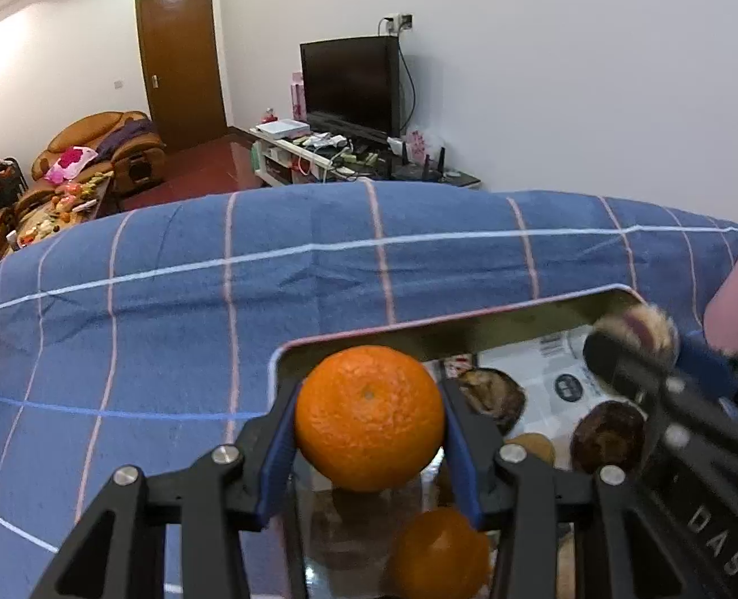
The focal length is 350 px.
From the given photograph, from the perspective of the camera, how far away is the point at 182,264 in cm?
18.8

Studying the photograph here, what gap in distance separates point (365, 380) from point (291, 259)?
0.112 metres

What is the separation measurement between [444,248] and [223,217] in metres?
0.135

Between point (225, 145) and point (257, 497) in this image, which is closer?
point (257, 497)

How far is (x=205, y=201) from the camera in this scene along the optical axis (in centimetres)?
20.5

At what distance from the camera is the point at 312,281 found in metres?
0.187

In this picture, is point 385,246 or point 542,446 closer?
point 542,446

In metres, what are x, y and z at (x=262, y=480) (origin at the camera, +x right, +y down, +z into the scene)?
(-0.025, 0.042, 0.070)

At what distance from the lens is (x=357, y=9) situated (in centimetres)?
129.2

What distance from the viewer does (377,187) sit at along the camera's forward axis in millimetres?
210

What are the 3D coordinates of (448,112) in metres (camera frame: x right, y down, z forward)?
(0.313, -0.740, 1.209)

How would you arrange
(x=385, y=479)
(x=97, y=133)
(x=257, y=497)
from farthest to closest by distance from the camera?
(x=97, y=133)
(x=385, y=479)
(x=257, y=497)

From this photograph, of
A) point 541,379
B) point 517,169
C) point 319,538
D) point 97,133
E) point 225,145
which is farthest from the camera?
point 225,145

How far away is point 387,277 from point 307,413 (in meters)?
0.110

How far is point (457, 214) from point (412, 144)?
1200 mm

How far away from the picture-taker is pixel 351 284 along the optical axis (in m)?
0.190

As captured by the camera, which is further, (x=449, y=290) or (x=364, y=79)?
(x=364, y=79)

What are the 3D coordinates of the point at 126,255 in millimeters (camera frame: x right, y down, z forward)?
(-161, -29, 188)

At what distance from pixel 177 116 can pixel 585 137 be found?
4067 millimetres

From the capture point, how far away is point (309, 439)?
0.091m

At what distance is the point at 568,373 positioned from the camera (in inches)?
6.82

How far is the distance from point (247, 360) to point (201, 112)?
14.250 feet

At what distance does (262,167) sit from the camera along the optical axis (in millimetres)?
2157
